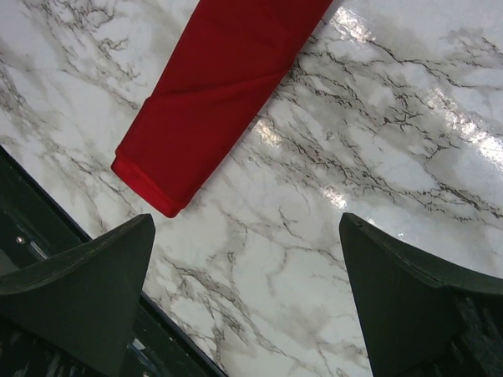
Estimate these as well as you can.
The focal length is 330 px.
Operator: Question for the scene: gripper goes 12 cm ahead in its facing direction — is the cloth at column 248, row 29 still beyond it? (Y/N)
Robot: Y.
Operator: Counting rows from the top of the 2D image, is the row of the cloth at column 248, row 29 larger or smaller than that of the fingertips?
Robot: Smaller.
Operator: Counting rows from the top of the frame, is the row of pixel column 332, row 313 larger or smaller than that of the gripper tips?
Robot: Larger.
